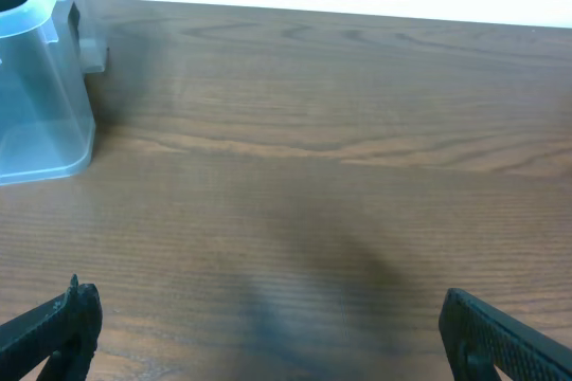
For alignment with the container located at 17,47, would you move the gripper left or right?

left

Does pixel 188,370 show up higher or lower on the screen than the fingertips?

lower

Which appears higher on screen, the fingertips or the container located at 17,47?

the container located at 17,47

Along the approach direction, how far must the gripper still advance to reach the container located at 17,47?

15.0 cm

